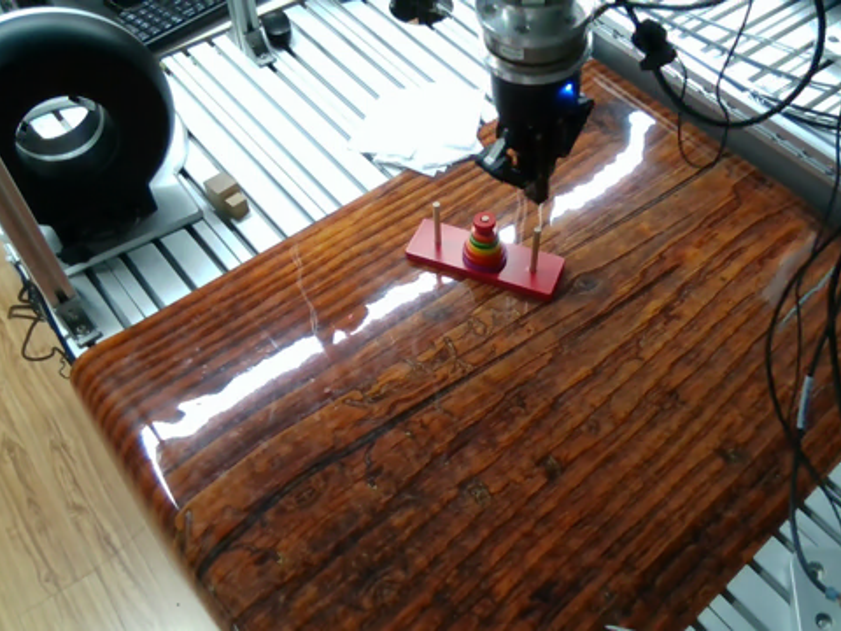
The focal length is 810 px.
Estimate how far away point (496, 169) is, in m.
0.69
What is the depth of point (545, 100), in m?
0.64
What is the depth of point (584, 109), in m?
0.72
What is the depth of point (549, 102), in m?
0.64
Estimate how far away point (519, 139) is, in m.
0.69
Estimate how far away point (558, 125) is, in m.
0.70
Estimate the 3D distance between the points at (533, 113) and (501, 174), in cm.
6.7
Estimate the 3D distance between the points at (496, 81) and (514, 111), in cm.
2.7
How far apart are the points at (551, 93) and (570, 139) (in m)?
0.11
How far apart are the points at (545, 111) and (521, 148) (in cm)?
5.4
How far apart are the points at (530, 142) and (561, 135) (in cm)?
3.5
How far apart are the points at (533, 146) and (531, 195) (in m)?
0.07
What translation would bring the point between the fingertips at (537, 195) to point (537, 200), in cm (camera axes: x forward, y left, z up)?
-0.8, 0.0, -0.6
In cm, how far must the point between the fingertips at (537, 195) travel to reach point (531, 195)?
2.2
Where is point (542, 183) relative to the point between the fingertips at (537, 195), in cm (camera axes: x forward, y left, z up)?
-3.0, -0.3, 0.7
